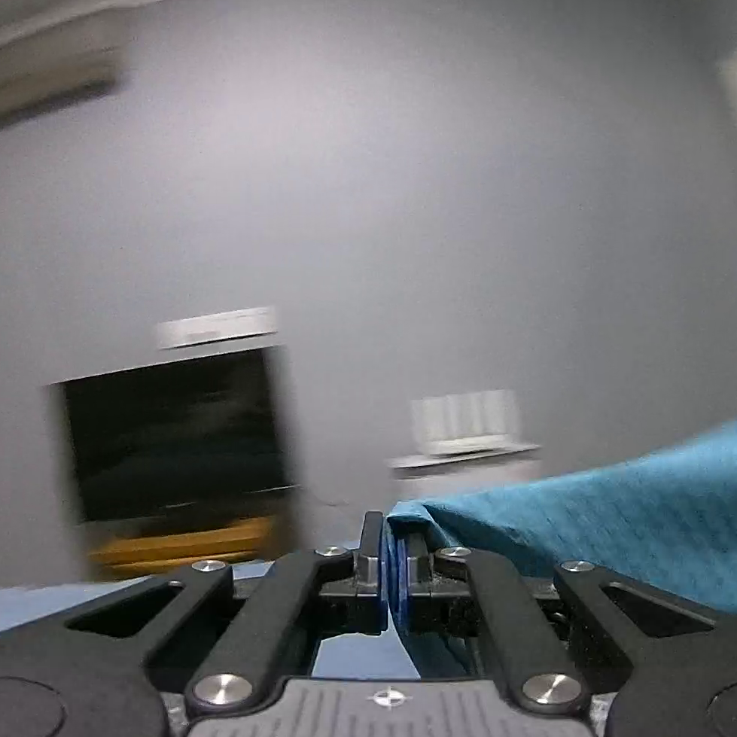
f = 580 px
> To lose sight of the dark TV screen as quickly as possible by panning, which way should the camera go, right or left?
right
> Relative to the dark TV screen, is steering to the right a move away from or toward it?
away from
